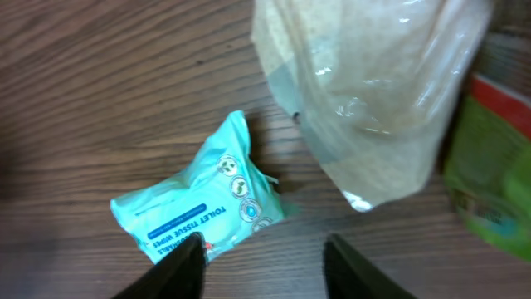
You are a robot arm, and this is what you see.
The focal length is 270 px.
Operator: If the teal packet seen at (x=216, y=199) is tapped gently on its left side as the camera sees it, so it shifts a bit, are the green packet seen at (x=487, y=169) and the teal packet seen at (x=216, y=199) closer together or further apart afterwards?
Robot: closer together
Operator: If the green packet seen at (x=487, y=169) were pushed directly away from the teal packet seen at (x=216, y=199), would it move to the left or right in the image?
Robot: right
Operator: With one ping from a sonar on the camera, would it pick up the echo off the green packet seen at (x=487, y=169) before the one off the teal packet seen at (x=216, y=199)?
Robot: yes
